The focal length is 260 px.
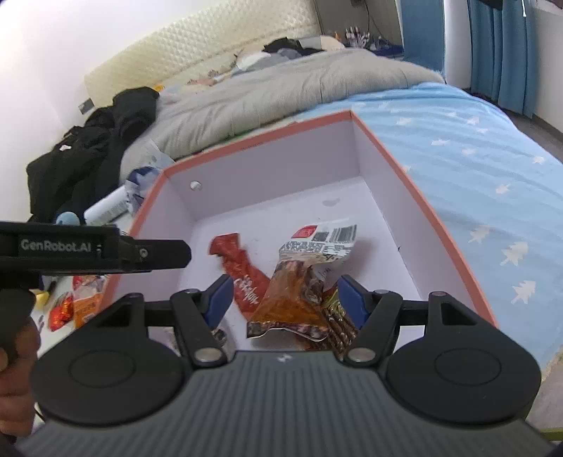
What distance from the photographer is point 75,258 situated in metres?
0.084

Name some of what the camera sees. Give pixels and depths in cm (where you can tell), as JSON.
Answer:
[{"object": "light blue sheet", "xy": [475, 169], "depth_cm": 33.5}, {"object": "darker wrapper", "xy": [334, 316]}]

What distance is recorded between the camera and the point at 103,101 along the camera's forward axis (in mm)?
1500

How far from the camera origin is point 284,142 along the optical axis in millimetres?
362

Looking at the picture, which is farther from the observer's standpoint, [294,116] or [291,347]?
[294,116]

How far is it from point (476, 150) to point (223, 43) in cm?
173.8

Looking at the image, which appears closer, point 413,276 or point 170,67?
point 413,276

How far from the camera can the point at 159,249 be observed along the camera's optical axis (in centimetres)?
14.1

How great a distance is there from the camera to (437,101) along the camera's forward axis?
0.524 m

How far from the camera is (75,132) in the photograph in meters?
1.559

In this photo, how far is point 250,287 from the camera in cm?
28.1

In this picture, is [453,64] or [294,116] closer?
[294,116]

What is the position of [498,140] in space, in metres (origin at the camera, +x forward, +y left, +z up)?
(0.372, -0.426, 0.157)

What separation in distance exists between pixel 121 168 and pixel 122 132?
11.1 centimetres

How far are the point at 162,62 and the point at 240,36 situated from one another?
57.7cm

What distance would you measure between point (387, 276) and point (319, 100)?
1.729 ft

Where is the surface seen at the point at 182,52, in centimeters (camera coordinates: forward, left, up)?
(145.2, 71.5, 116.2)

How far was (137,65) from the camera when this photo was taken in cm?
141.9
